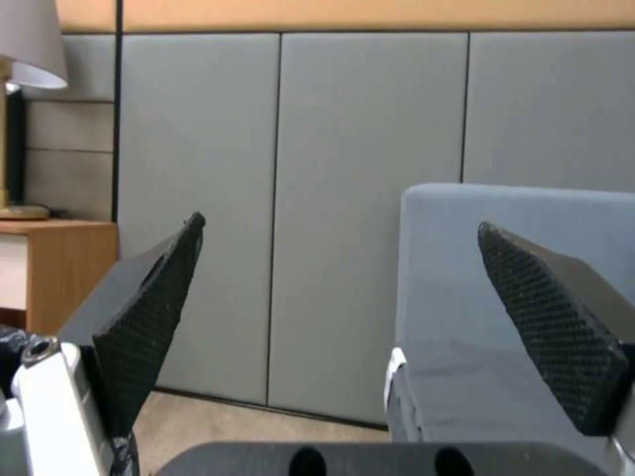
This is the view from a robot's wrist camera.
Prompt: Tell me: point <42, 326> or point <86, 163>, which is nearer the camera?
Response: Point <42, 326>.

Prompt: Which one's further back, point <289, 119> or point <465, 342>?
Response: Point <289, 119>.

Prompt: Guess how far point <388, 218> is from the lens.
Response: ~948 millimetres.

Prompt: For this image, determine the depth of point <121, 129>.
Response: ~1061 millimetres.

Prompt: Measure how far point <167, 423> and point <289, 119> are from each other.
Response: ~753 millimetres.

